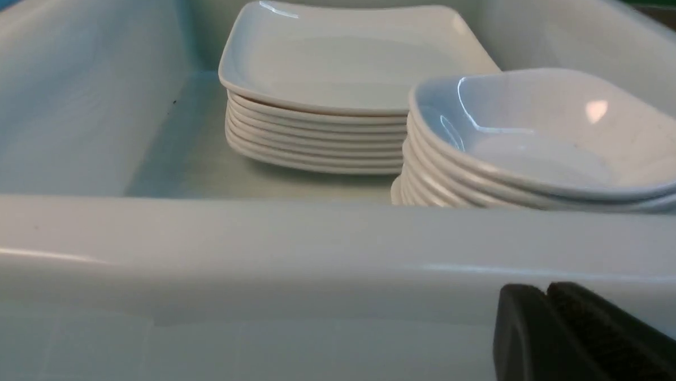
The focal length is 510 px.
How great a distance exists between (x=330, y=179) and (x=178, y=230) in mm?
287

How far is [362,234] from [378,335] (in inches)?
1.12

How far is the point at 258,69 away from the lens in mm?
431

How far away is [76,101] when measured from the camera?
337 millimetres

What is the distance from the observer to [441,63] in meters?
0.47

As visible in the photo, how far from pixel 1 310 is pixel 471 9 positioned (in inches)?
21.76

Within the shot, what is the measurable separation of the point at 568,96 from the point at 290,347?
21.2cm

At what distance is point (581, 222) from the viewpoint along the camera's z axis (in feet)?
0.50

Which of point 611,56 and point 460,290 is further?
point 611,56

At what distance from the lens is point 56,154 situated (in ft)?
1.03

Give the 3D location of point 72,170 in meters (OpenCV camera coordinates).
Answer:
(-0.170, -0.013, 0.330)

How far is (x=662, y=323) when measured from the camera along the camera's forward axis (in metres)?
0.14

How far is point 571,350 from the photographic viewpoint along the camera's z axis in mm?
90

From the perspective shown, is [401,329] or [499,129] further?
[499,129]

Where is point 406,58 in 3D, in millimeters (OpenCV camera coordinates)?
(63, -123, 476)

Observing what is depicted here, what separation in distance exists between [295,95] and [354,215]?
0.25 meters

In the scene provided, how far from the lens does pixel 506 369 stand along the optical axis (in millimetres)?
109

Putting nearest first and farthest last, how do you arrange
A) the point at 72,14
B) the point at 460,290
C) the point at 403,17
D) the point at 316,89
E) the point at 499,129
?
the point at 460,290 < the point at 499,129 < the point at 72,14 < the point at 316,89 < the point at 403,17

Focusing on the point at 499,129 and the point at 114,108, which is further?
the point at 114,108

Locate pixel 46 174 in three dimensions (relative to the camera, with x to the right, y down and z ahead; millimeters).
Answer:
(-170, -9, 301)

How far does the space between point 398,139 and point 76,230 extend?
27.9cm

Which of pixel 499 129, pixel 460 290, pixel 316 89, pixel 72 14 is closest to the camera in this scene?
pixel 460 290

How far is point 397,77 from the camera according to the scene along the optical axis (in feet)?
1.44
